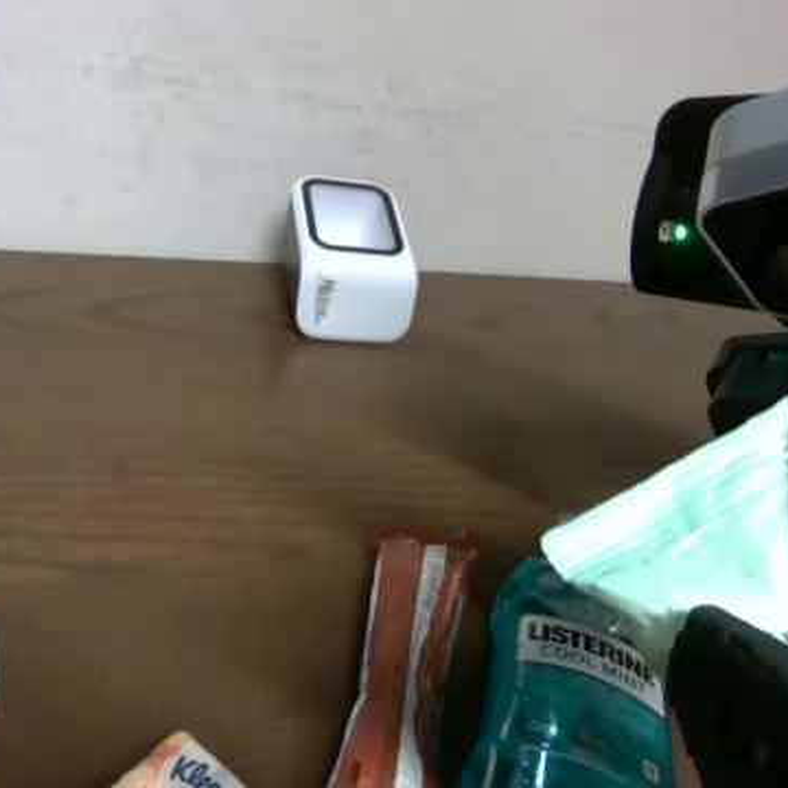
**how far from the colourful crinkly snack bag at <421, 565> are the gripper tips right now
Round it. Spell it out.**
nine inches

